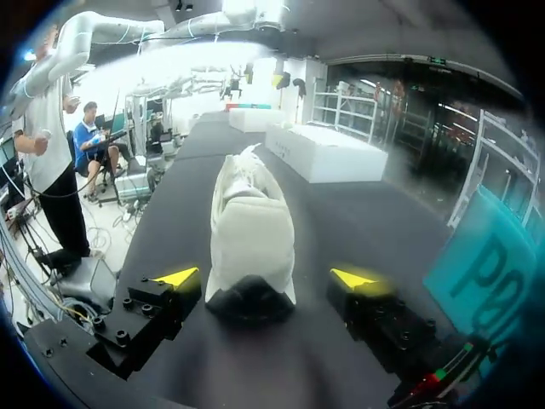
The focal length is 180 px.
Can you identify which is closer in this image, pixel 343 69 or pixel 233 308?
pixel 233 308

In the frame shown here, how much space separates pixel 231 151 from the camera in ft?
2.086

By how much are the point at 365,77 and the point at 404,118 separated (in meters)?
1.699

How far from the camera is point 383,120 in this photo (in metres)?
2.465

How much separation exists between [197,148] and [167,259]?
0.568 m

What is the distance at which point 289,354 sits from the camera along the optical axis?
118 mm

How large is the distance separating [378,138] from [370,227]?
333.6 centimetres

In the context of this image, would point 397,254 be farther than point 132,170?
No

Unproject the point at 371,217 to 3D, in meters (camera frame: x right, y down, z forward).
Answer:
(0.209, 0.024, 0.316)

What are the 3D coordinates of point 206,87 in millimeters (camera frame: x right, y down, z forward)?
(-1004, -1963, 2399)

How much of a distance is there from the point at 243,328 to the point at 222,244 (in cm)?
8.8

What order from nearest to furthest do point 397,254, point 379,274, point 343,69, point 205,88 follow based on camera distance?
point 379,274 < point 397,254 < point 205,88 < point 343,69

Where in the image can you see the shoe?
[251, 226]

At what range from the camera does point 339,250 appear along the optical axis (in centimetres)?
23.7

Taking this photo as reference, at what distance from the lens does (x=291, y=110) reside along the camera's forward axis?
4.341m

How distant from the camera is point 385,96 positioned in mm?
2221

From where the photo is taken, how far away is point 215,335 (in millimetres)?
129

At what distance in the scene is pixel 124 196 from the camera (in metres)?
1.524
